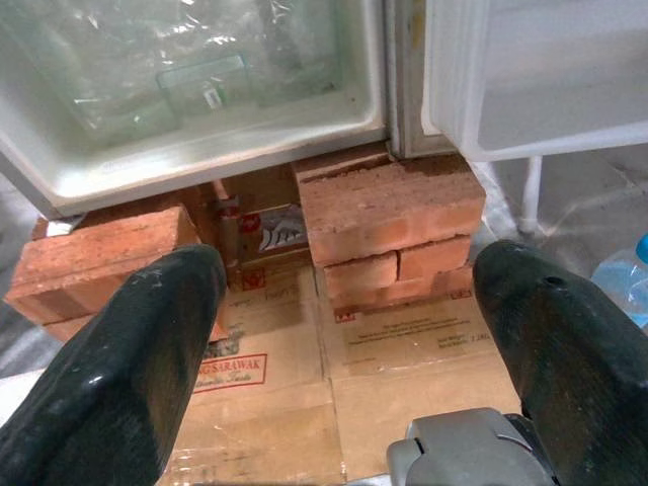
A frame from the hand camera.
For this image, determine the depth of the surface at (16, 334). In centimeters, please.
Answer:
About 69.4 cm.
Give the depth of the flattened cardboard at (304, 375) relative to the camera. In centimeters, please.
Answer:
About 58.3 cm.
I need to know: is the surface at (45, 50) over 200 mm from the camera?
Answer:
Yep.
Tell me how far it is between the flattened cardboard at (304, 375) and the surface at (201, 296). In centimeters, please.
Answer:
About 52.8 cm.
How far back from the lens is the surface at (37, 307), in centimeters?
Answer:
About 50.1 cm.
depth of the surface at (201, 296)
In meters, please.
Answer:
About 0.085 m.
